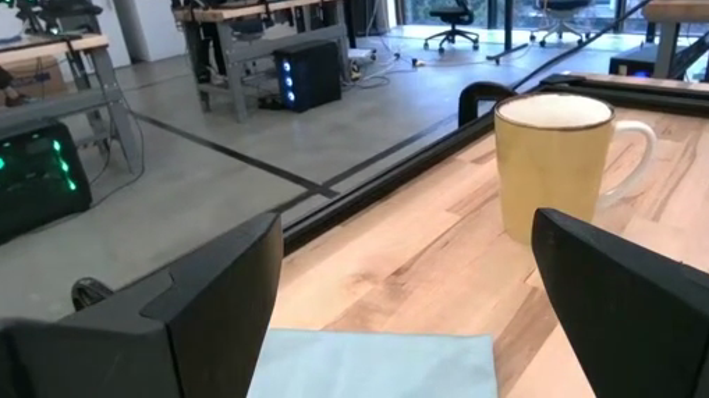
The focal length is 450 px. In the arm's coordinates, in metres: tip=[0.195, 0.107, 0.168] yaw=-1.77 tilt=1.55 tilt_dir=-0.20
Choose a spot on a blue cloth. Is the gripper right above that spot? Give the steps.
Blue cloth: pixel (318, 363)
Where the gripper would land: below the picture
Offset right in the picture ≈ -0.051 m
Offset up in the picture ≈ 0.132 m
Picture right, in the arm's axes = (cos(yaw), sin(yaw)) = (cos(-1.77), sin(-1.77)) = (-0.198, -0.980)
Picture up, in the arm's axes = (-sin(yaw), cos(yaw)) = (0.980, -0.198)
Move = offset right × picture right + offset up × picture up = -0.051 × (-0.198, -0.980) + 0.132 × (0.980, -0.198) = (0.139, 0.024) m
Goal = tip + move = (0.195, 0.107) + (0.139, 0.024) = (0.334, 0.131) m
Distance to move = √(0.139² + 0.024²) = 0.141 m
Lined up (within 0.02 m)? 0.141 ≥ 0.02, so no
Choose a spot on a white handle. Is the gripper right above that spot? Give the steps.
White handle: pixel (627, 125)
Where the gripper would land: below the picture
Offset right in the picture ≈ 0.205 m
Offset up in the picture ≈ 0.262 m
Picture right, in the arm's axes = (cos(yaw), sin(yaw)) = (cos(-1.77), sin(-1.77)) = (-0.198, -0.980)
Picture up, in the arm's axes = (-sin(yaw), cos(yaw)) = (0.980, -0.198)
Move = offset right × picture right + offset up × picture up = 0.205 × (-0.198, -0.980) + 0.262 × (0.980, -0.198) = (0.216, -0.253) m
Goal = tip + move = (0.195, 0.107) + (0.216, -0.253) = (0.411, -0.146) m
Distance to move = √(0.216² + (-0.253)²) = 0.333 m
Lined up (within 0.02 m)? 0.333 ≥ 0.02, so no
